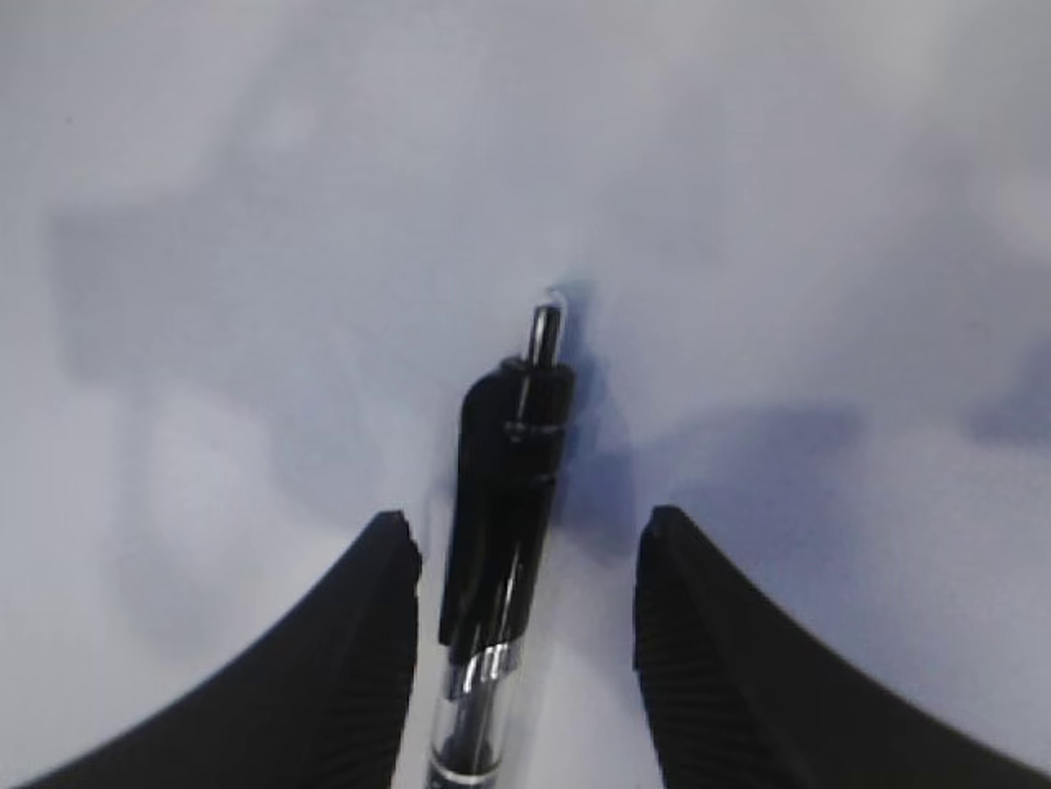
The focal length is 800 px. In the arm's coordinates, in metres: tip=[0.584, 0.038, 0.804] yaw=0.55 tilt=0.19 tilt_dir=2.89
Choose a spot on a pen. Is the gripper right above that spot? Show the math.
Pen: pixel (516, 410)
Going straight down, the gripper lands at: (521, 531)
Error right in the picture ≈ 0.000 m
Error up in the picture ≈ 0.019 m
Picture right, in the arm's axes = (cos(yaw), sin(yaw)) = (cos(0.55), sin(0.55)) = (0.853, 0.523)
Picture up, in the arm's axes = (-sin(yaw), cos(yaw)) = (-0.523, 0.853)
Move = error right × picture right + error up × picture up = 0.000 × (0.853, 0.523) + 0.019 × (-0.523, 0.853) = (-0.010, 0.016) m
Goal = tip + move = (0.584, 0.038) + (-0.010, 0.016) = (0.574, 0.054) m
Distance to move = √((-0.010)² + 0.016²) = 0.019 m
Lined up (within 0.02 m)? 0.019 < 0.02, so yes
